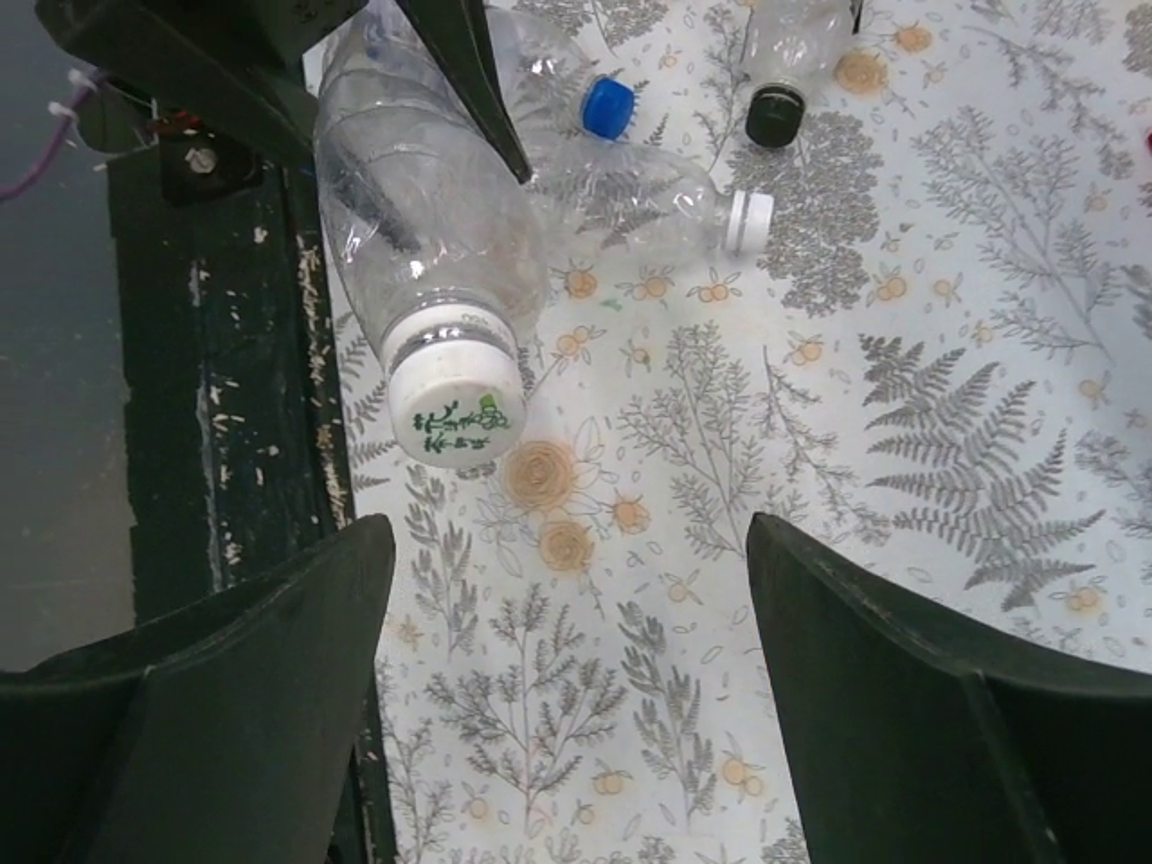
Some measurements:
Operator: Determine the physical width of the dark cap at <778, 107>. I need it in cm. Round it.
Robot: The dark cap at <778, 107>: about 3 centimeters.
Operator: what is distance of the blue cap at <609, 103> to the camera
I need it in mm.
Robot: Roughly 393 millimeters from the viewpoint.
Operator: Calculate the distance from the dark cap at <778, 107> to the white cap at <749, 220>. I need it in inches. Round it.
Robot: Approximately 3 inches.
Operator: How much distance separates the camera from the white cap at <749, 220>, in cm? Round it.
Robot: Approximately 36 centimeters.
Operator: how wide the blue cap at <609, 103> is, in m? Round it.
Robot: Close to 0.03 meters.
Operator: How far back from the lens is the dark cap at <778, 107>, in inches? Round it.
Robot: The dark cap at <778, 107> sits about 15 inches away.
